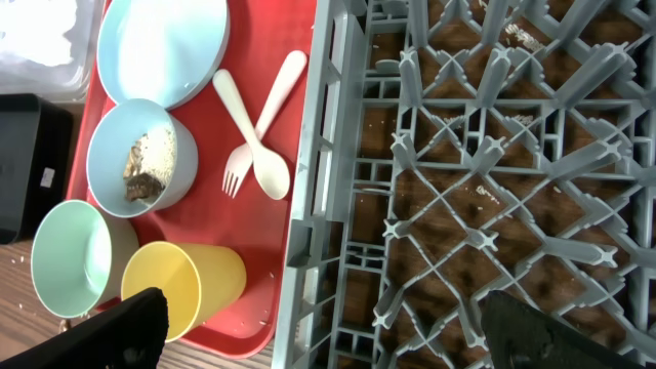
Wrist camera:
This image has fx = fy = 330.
Query: What's the horizontal offset of the dishwasher rack at pixel (462,185) from the tool tip in this view?
a: 11 cm right
b: 11 cm left
Result: a: 11 cm right
Query: If the gripper moves 13 cm in the direction it points, is it still short of the dishwasher rack at pixel (462,185), or not?
a: No
b: Yes
Result: b: Yes
